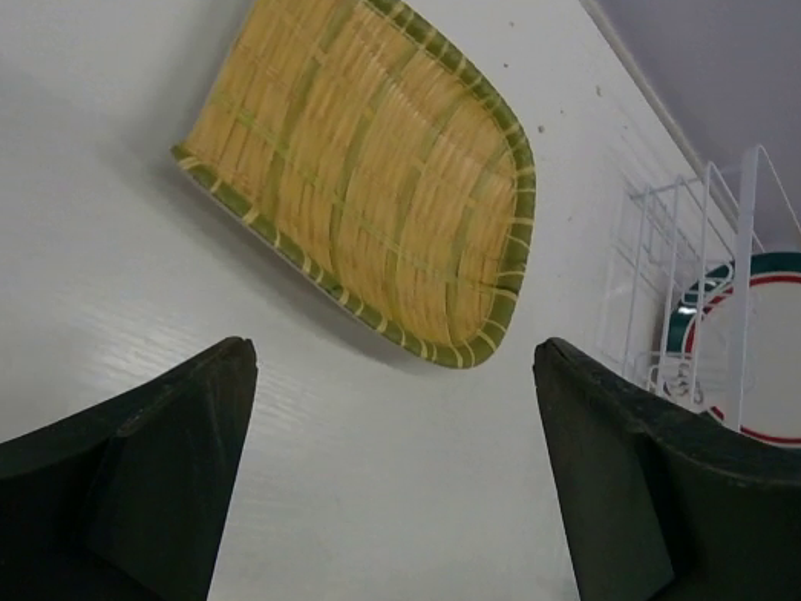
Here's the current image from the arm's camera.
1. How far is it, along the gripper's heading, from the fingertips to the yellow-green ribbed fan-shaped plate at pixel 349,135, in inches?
6.4
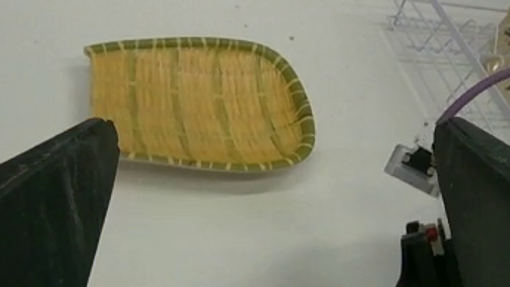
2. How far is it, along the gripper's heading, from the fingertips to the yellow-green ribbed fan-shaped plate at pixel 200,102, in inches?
9.7
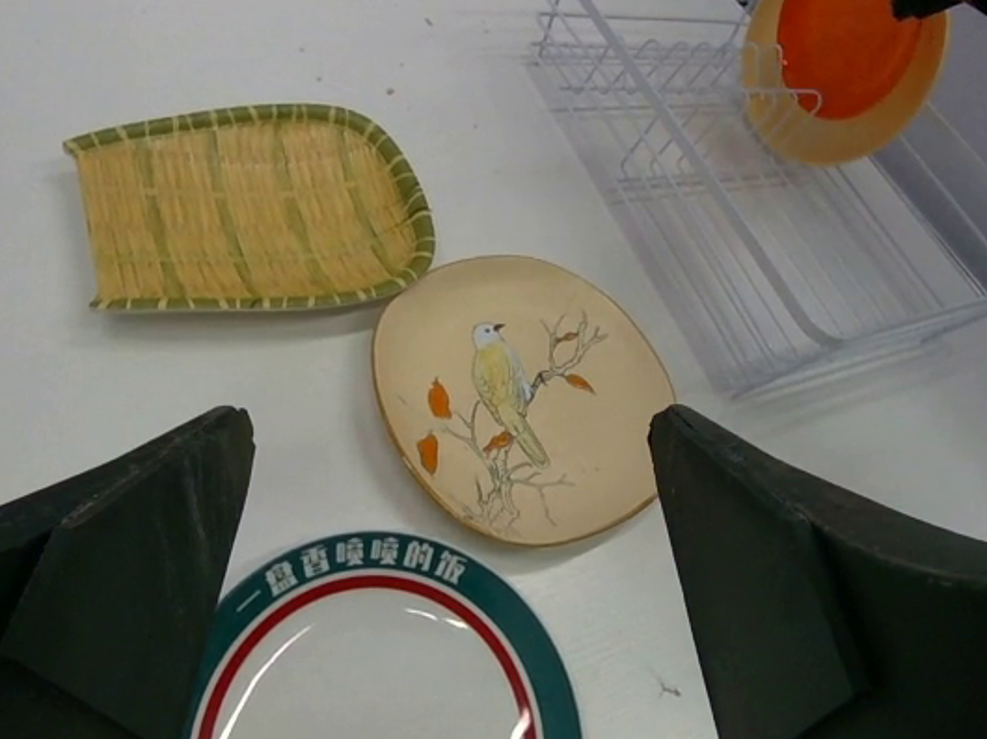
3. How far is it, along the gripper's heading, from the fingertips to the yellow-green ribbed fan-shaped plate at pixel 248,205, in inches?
11.2
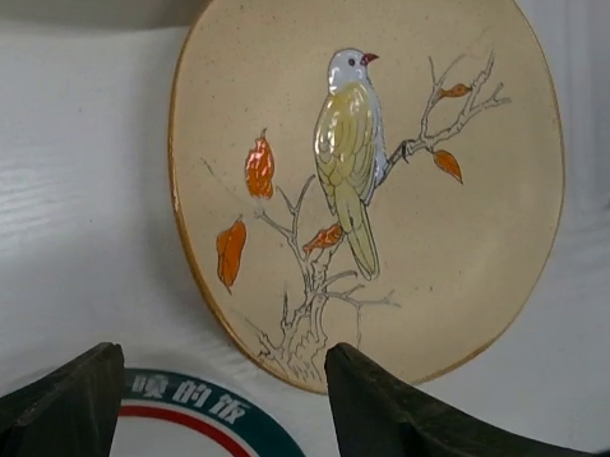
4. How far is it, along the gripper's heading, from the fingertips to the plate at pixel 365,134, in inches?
4.8
